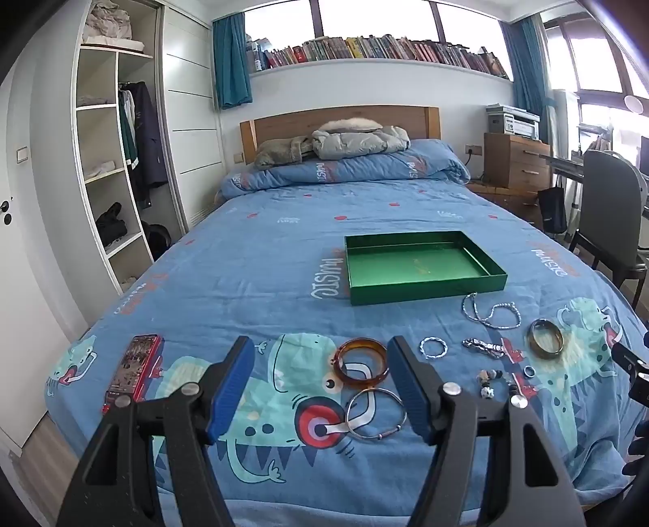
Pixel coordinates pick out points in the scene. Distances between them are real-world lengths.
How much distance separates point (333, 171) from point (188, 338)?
1.24 metres

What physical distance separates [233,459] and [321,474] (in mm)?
99

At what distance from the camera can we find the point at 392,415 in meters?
0.24

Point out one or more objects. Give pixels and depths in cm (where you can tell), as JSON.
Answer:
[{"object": "thin silver bangle", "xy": [375, 414]}, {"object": "dark olive bangle", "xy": [547, 343]}, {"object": "amber bangle", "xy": [362, 363]}, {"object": "green tray", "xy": [426, 288], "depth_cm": 38.4}, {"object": "red phone", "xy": [134, 370], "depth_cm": 31.8}, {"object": "silver bead necklace", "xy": [495, 313]}]

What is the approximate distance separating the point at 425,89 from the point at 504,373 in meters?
2.09

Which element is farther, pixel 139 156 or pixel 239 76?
pixel 239 76

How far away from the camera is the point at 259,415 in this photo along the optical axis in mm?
260

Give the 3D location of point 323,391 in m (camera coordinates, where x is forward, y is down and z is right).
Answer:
(0.284, 0.146, 0.003)

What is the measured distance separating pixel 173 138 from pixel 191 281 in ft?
4.03

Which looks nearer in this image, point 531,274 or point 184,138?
point 531,274

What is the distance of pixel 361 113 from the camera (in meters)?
1.58

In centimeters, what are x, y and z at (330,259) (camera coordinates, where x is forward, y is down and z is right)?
(55.3, -3.0, 2.0)

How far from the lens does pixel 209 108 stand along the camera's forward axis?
154.0cm

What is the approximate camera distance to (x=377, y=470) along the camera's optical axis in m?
0.19

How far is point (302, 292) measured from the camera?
1.485 feet

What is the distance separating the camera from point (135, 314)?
462 mm

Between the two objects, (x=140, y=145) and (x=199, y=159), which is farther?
(x=199, y=159)

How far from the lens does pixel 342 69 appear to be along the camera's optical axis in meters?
1.45
